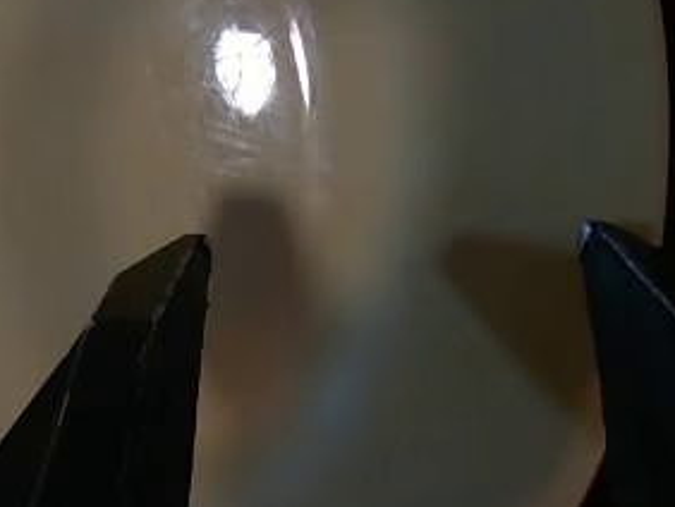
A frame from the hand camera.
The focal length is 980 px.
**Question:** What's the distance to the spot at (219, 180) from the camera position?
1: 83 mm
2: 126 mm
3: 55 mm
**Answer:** 2

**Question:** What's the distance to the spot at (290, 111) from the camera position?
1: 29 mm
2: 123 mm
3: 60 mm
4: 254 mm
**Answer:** 2

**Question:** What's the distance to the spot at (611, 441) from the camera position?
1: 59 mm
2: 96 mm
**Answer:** 2

